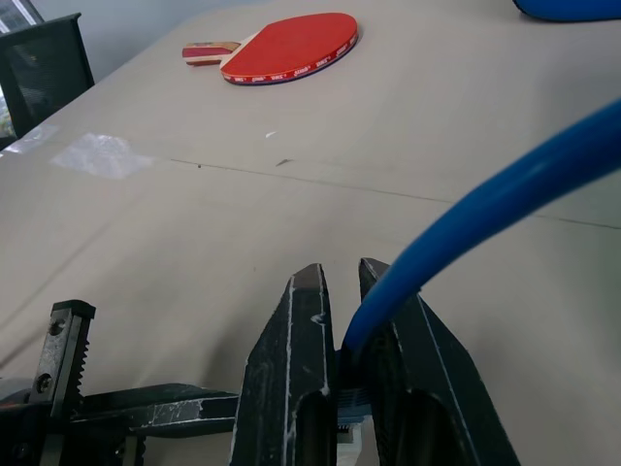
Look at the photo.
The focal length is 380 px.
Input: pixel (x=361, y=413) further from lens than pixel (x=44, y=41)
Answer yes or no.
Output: No.
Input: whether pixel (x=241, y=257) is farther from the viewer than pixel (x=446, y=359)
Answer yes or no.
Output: Yes.
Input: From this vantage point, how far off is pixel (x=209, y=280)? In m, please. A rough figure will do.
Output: 0.23
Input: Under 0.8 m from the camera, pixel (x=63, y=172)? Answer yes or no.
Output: Yes.
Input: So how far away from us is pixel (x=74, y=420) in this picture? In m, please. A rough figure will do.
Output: 0.13
